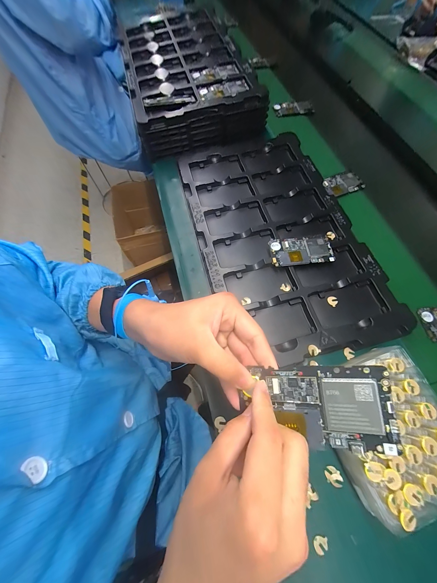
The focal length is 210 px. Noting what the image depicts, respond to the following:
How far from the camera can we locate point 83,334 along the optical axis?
0.963 feet

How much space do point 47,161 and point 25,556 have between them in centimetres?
154.7

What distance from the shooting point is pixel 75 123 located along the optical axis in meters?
0.84

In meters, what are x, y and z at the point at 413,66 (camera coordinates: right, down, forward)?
(0.720, -0.826, 0.779)

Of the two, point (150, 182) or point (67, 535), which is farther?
point (150, 182)

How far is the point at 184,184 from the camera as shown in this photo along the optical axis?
518 mm

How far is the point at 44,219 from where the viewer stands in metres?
1.29

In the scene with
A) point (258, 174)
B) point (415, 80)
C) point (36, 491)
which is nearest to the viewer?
point (36, 491)

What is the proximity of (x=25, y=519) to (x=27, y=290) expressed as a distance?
0.18 m

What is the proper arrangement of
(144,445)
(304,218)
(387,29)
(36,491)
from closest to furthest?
(36,491) → (144,445) → (304,218) → (387,29)

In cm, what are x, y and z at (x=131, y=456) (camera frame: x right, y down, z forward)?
(-11.3, 21.4, 27.6)

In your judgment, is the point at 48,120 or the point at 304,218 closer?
the point at 304,218

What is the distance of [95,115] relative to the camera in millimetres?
824

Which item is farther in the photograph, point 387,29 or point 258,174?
point 387,29

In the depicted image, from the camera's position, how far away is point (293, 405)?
7.57 inches

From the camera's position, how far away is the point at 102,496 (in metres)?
0.22

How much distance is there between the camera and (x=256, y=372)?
0.21 meters

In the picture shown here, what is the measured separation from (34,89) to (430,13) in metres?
1.54

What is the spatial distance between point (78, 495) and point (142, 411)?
0.12 m

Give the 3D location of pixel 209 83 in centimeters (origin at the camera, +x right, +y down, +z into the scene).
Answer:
(-2.3, -54.1, 55.1)

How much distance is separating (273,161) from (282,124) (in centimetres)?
22.1

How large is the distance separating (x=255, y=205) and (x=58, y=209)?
1356 millimetres

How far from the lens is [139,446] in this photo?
294 mm
